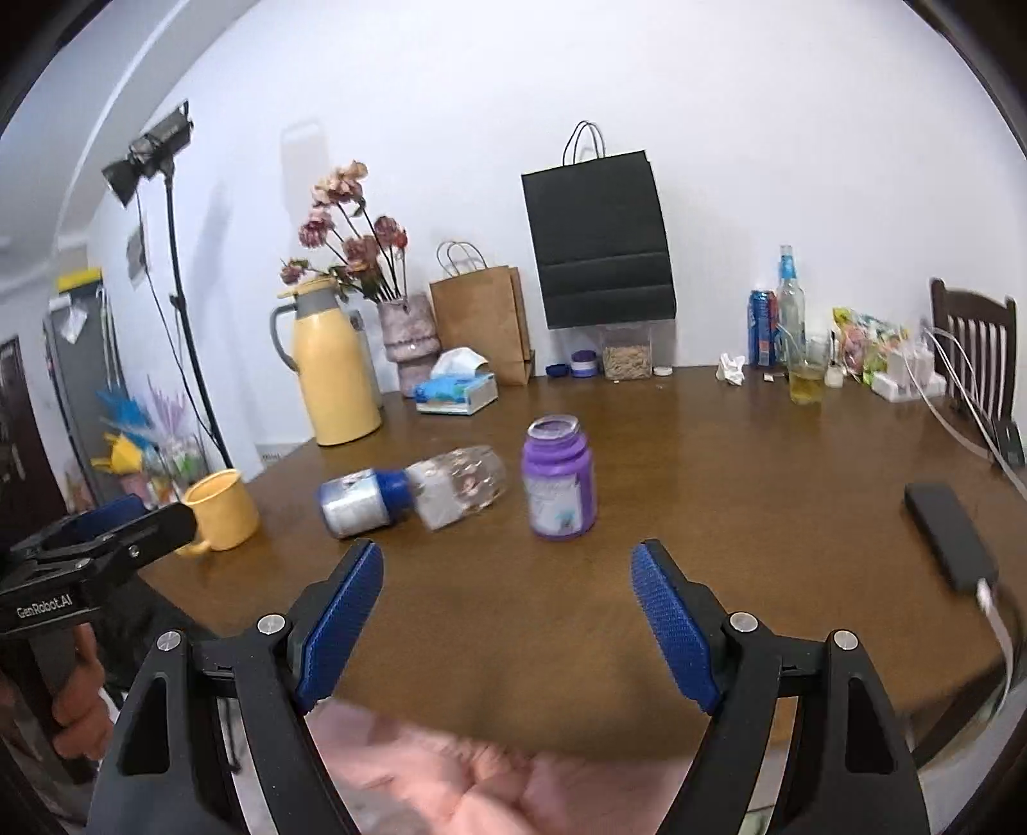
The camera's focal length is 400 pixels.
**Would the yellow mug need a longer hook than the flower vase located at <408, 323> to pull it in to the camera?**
no

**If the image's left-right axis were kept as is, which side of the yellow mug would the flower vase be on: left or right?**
right

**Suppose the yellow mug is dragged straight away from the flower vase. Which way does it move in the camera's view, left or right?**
left

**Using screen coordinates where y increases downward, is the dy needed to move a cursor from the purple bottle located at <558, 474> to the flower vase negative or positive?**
negative

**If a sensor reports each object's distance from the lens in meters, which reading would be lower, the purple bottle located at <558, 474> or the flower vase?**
the purple bottle

